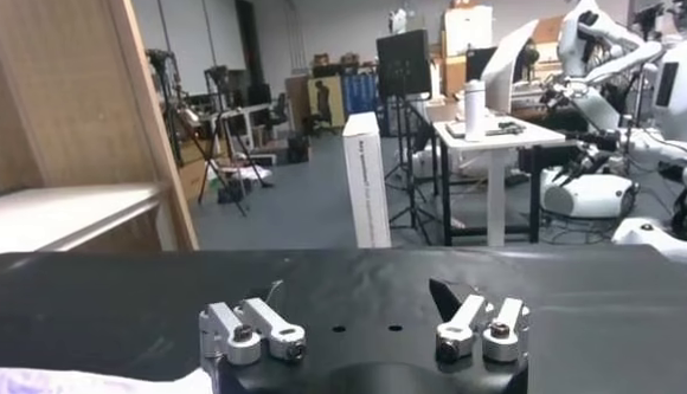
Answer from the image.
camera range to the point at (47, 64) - 1502 millimeters
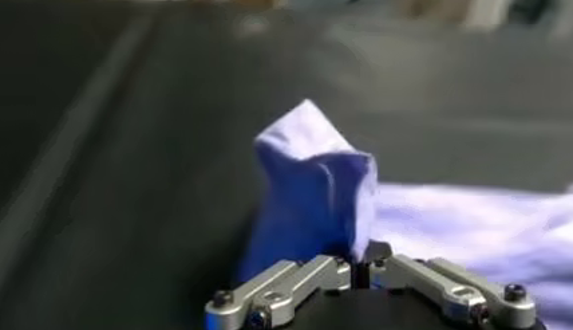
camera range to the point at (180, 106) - 423 millimeters
